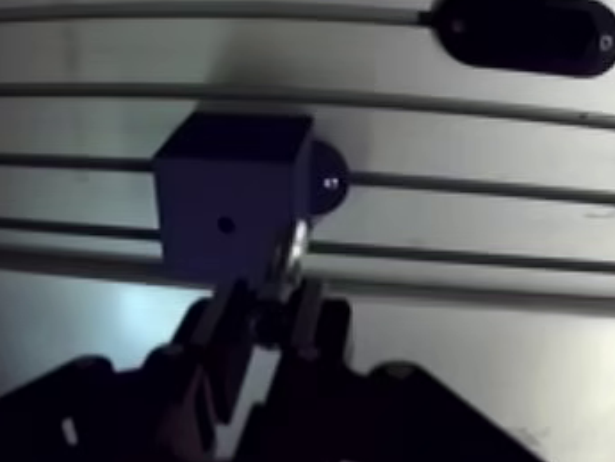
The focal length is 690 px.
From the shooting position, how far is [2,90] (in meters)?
0.420

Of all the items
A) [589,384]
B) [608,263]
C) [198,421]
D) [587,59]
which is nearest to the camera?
[198,421]

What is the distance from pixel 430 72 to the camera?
373 millimetres

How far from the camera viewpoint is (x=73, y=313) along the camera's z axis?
0.478 meters

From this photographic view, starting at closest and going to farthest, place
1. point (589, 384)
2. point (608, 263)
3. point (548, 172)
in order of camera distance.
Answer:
point (548, 172)
point (608, 263)
point (589, 384)

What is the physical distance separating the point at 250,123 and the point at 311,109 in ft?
0.120

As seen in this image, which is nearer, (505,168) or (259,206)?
(259,206)

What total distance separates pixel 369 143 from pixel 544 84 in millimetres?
107

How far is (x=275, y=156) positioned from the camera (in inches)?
13.56

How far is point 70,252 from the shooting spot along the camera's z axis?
46.8cm

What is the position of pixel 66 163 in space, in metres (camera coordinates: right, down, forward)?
(-0.163, -0.045, 0.439)

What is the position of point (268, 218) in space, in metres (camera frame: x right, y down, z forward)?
(-0.020, -0.006, 0.351)

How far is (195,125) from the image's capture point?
1.265ft

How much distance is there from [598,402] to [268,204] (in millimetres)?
291

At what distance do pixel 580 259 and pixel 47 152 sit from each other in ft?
1.171

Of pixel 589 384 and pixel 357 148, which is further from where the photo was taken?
pixel 589 384

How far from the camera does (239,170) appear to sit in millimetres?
341

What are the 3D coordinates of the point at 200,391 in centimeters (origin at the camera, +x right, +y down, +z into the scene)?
(-2.2, 3.2, 13.4)

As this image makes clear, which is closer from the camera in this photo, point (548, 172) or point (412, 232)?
point (548, 172)

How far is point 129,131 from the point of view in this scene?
1.364 ft

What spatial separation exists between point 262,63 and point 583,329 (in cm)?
26.9

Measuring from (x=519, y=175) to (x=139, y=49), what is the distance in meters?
0.239

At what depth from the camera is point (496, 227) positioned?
413mm
